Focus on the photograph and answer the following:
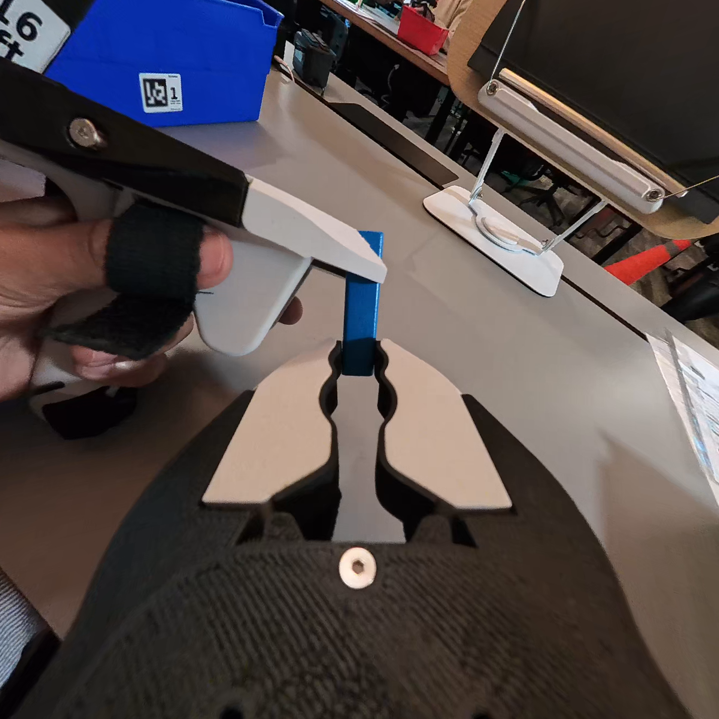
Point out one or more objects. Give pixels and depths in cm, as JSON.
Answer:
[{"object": "blue bin", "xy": [167, 46], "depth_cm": 25.9}]

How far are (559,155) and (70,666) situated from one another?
446 millimetres

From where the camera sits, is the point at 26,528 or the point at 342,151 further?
the point at 342,151

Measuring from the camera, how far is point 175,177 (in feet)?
0.274

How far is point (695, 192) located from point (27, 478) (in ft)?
1.717

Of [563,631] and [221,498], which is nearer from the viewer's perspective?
[563,631]

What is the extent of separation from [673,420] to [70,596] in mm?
520

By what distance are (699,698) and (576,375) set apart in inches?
9.35

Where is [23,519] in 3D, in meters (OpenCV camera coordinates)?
(-0.134, 0.063, 0.120)

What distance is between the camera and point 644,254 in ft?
7.660

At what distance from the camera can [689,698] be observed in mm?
174

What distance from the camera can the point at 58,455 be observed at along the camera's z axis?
0.135 meters

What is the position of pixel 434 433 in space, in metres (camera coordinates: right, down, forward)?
(0.020, 0.020, 0.082)

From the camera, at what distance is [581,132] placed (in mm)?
299

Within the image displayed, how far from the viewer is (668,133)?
279 mm

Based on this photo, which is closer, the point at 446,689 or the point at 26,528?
the point at 446,689

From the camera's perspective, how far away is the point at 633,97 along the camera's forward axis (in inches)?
11.09

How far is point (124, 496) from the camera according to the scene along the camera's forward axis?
0.443 ft
